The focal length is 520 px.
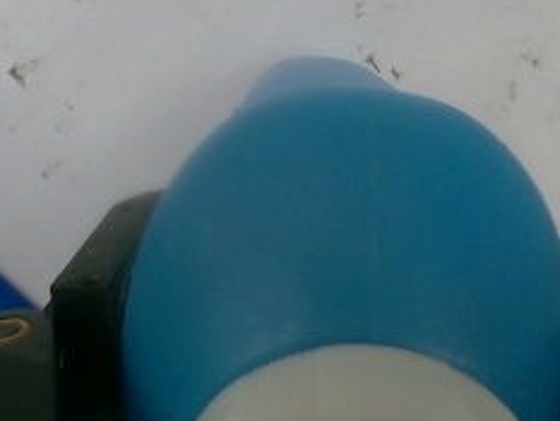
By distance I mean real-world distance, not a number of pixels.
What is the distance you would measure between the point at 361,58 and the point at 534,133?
7.4cm

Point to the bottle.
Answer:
(352,256)

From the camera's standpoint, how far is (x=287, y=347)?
0.189 ft

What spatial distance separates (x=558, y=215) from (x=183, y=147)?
0.154 m

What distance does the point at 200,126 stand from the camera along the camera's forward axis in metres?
0.206

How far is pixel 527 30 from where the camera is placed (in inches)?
7.79

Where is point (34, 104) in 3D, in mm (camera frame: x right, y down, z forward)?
(-99, -43, 205)

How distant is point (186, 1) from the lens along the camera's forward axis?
0.193 meters

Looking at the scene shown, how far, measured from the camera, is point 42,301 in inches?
9.04

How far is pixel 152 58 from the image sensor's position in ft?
0.653

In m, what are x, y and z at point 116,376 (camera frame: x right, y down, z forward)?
(-0.024, 0.024, 0.076)

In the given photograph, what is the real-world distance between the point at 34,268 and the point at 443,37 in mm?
194

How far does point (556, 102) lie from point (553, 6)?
0.118ft

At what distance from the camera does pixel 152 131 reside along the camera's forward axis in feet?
0.680

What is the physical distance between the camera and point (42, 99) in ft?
0.671
